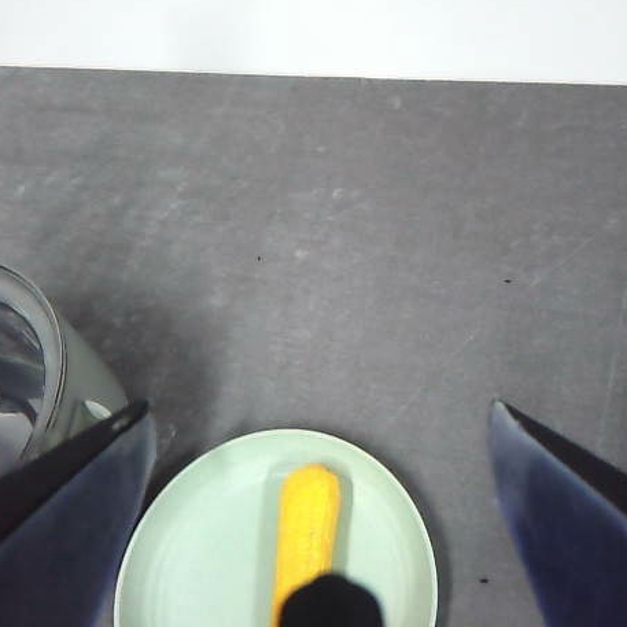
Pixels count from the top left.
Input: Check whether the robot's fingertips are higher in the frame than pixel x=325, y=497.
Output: yes
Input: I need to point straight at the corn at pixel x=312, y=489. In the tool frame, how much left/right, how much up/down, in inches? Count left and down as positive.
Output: (0.2, 7.3)
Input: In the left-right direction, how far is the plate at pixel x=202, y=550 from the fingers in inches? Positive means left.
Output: 3.1
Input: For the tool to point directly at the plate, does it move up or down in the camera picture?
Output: down
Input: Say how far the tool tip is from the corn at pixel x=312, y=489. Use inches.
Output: 11.0
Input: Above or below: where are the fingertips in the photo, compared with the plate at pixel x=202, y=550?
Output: above
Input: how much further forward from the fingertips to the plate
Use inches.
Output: 8.2
